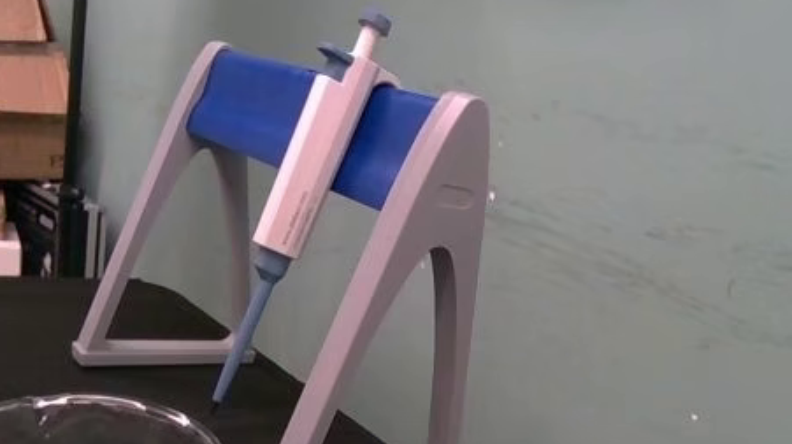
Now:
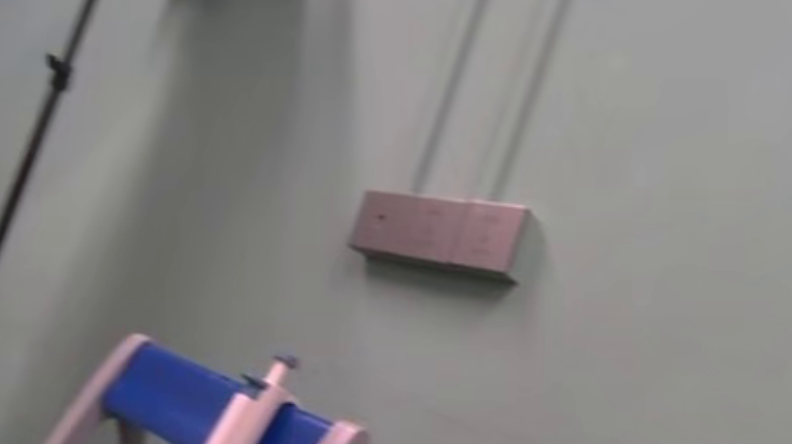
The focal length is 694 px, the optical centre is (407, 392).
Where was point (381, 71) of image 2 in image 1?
out of view
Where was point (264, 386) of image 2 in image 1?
[349, 61]
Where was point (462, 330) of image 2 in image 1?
out of view
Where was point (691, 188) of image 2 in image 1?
out of view
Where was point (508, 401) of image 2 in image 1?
[681, 84]
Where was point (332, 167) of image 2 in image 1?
out of view
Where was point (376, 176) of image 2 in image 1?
out of view
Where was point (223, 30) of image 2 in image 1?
out of view
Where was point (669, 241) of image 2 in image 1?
out of view
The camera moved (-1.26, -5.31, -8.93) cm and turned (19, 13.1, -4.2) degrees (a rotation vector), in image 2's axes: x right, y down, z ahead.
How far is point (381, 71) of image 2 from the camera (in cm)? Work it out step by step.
Match in image 1: out of view, so can't triangulate
Depth by eye ≈ 106.4 cm
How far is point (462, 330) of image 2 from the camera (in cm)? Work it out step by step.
Match in image 1: out of view, so can't triangulate
Depth by eye ≈ 89.0 cm
